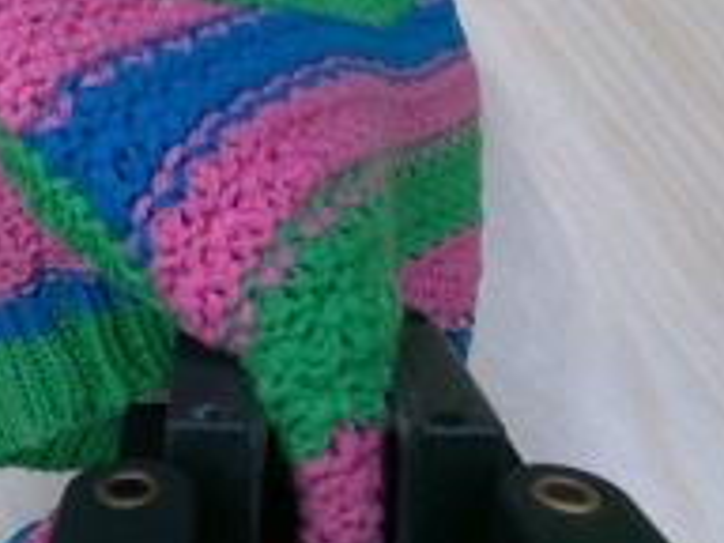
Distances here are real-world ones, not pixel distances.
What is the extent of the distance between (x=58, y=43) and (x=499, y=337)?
0.139 metres

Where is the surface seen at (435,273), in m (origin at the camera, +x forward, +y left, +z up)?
(0.137, -0.011, 0.000)

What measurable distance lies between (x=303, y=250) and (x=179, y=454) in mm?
25

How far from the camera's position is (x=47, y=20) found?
0.088 m

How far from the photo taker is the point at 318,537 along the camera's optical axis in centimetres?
7.9

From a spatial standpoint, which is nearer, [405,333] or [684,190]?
[405,333]

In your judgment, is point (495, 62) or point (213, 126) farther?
point (495, 62)

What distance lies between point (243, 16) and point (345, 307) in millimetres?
38

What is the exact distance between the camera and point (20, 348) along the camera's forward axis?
12.2 centimetres

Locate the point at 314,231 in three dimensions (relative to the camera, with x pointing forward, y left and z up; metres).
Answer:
(0.086, 0.005, 0.004)

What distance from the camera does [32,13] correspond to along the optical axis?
3.46 inches

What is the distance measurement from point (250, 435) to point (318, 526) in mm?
12

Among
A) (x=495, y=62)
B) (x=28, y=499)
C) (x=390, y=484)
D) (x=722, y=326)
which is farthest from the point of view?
(x=495, y=62)

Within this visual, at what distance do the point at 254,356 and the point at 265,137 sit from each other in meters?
0.024

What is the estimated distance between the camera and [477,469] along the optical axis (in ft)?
0.250

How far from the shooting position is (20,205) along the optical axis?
0.382 feet

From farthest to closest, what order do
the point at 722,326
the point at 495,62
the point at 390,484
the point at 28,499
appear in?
the point at 495,62, the point at 722,326, the point at 28,499, the point at 390,484

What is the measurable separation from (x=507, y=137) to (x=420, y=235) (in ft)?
0.324

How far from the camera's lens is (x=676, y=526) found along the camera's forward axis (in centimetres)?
18.9

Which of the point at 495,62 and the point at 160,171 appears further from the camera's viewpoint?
the point at 495,62

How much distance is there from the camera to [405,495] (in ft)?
0.249

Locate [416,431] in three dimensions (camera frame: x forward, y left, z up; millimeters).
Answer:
(75, -5, -14)

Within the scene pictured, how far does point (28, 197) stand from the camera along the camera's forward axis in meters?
0.088
